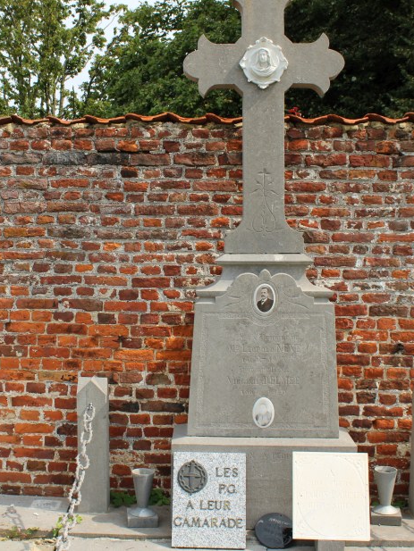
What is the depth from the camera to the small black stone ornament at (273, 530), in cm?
441.8
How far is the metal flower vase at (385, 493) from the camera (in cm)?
486.7
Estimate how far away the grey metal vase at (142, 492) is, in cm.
485.2
